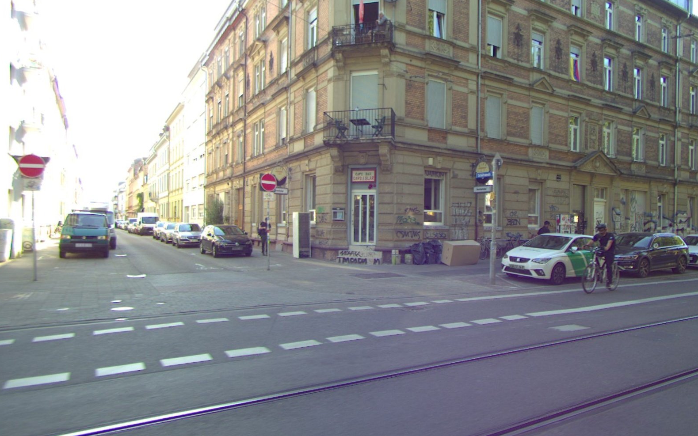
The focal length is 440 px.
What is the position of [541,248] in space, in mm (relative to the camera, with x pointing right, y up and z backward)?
(5721, -890, -12991)

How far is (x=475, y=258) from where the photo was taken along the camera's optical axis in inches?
720

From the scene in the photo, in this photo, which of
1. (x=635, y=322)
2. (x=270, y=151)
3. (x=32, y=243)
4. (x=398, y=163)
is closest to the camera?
(x=635, y=322)

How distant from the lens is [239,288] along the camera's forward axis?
32.2 feet

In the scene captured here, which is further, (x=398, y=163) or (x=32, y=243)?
(x=32, y=243)

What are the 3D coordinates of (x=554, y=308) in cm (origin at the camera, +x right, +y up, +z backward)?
(387, -163, -822)

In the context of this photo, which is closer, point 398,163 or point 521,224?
point 398,163

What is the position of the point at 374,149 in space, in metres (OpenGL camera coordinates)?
(1.02, 2.67, -17.63)

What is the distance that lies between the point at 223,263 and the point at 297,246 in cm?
389

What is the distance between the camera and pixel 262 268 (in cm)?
1444

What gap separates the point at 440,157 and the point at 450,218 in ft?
8.42

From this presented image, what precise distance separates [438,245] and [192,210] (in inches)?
1330

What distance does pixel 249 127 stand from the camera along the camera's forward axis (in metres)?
27.6

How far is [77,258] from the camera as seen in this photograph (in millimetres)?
16651

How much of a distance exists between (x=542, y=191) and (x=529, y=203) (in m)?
0.94

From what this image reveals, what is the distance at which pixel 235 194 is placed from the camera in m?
31.1

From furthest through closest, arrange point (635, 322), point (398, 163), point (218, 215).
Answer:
point (218, 215)
point (398, 163)
point (635, 322)

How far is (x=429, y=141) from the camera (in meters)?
18.4

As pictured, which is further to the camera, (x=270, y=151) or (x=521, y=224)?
(x=270, y=151)

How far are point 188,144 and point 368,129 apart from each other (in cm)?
3320

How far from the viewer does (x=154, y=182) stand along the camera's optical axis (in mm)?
69358

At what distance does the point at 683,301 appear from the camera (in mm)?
9188

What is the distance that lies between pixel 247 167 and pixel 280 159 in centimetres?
619
